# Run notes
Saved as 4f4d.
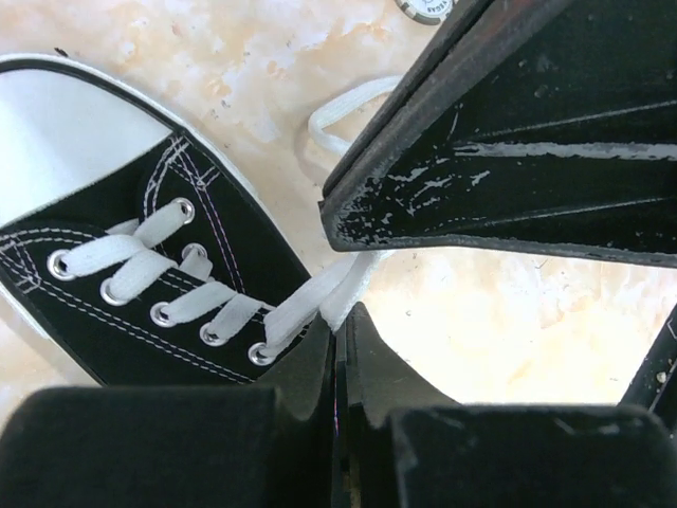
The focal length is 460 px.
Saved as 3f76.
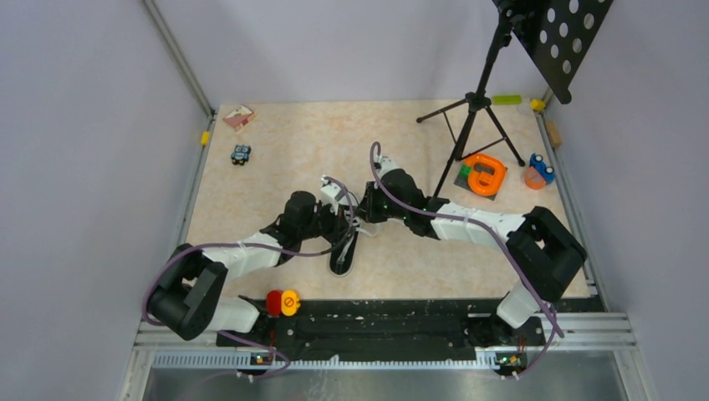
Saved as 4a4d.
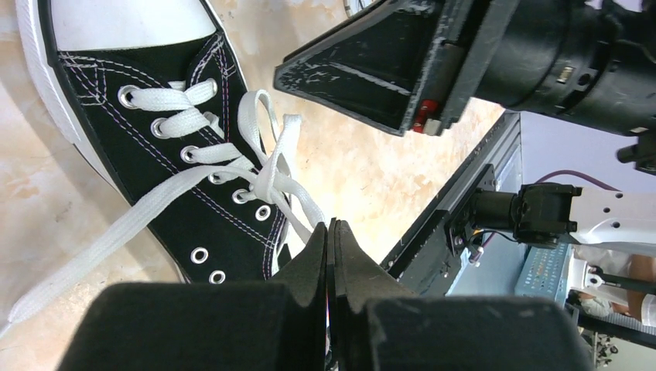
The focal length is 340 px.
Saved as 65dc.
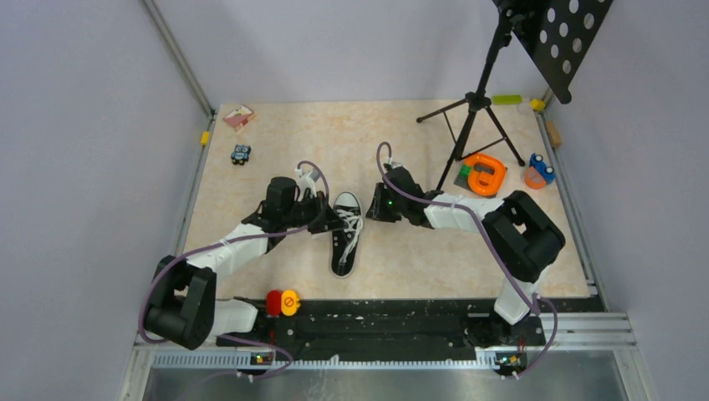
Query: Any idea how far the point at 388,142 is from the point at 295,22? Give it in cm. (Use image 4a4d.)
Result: 15.9
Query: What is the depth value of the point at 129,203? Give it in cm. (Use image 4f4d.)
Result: 15.4
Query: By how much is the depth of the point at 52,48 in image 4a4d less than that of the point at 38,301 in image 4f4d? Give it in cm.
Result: 2.2
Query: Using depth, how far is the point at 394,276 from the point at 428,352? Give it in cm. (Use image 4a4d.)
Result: 38.1
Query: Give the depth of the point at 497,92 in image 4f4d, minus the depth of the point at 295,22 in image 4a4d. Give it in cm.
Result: -16.8
